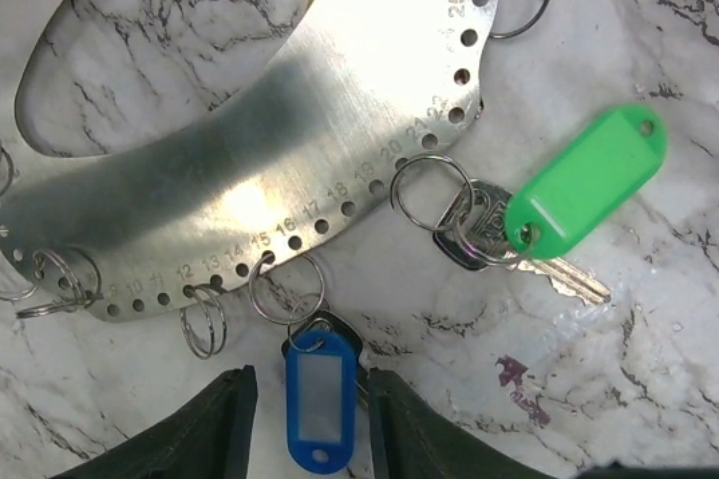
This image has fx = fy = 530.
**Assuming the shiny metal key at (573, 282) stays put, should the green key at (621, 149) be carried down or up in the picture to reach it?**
Down

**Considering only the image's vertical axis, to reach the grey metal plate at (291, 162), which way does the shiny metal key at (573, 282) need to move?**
Up

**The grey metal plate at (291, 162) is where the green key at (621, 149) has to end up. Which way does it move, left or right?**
Left

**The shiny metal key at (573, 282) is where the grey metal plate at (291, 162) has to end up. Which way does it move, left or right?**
Right

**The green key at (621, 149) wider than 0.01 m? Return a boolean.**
True

